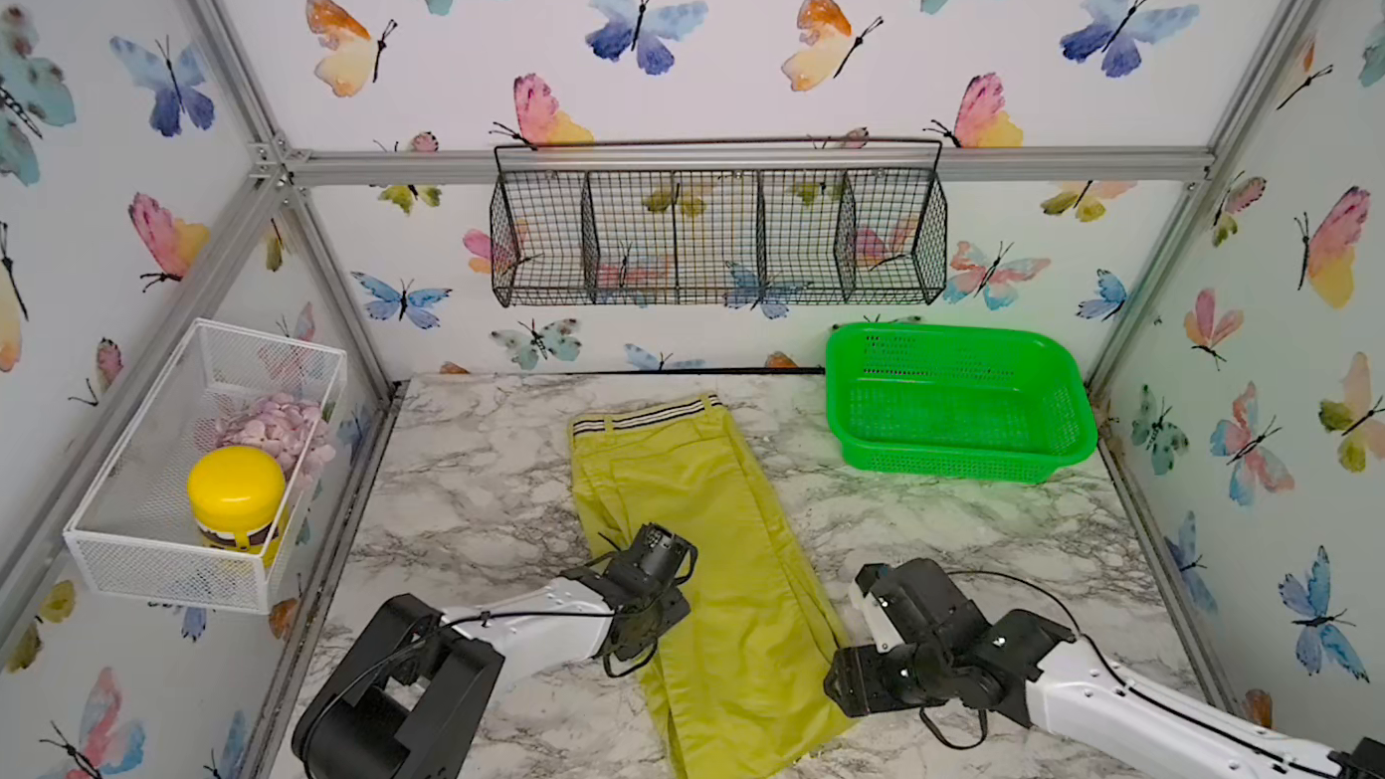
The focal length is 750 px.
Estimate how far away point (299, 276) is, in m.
1.043
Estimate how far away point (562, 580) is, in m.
0.677
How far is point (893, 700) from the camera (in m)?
0.737
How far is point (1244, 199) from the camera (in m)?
0.930
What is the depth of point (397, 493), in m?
1.105
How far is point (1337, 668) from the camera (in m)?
0.790
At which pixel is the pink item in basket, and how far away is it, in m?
(290, 428), 0.701 m
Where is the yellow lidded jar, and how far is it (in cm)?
(234, 493), 64.3 cm
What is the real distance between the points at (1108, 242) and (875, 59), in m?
0.430
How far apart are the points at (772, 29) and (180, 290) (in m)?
0.706
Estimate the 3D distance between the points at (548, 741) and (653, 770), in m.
0.128
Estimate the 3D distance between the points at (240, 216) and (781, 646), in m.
0.822
